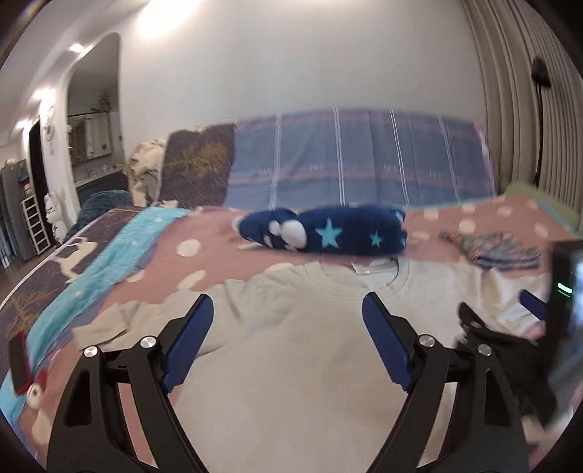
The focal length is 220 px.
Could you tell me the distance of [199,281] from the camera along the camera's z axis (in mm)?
395

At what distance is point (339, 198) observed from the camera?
0.951 m

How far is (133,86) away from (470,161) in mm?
2297

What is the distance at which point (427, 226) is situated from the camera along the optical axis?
2.166 feet

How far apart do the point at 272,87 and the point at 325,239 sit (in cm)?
107.9

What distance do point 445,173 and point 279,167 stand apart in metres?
0.841

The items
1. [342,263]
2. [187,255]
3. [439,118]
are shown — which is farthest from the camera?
[439,118]

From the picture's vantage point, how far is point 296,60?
99.4cm

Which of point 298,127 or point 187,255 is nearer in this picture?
point 187,255

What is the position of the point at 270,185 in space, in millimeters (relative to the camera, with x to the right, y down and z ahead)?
(-82, -236, 1002)

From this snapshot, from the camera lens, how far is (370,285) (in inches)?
13.60

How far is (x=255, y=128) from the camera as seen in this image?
1060 mm

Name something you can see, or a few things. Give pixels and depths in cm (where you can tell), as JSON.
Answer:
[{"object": "pink polka-dot bedspread", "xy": [219, 240], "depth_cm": 55.8}, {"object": "red phone", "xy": [18, 360]}]

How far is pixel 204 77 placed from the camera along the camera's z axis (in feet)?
3.524

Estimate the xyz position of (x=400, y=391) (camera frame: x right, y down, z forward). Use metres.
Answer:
(0.122, 0.169, 0.179)

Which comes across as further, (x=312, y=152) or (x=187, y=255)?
(x=312, y=152)

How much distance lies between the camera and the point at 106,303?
13.40 inches

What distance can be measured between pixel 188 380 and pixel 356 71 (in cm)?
144.4
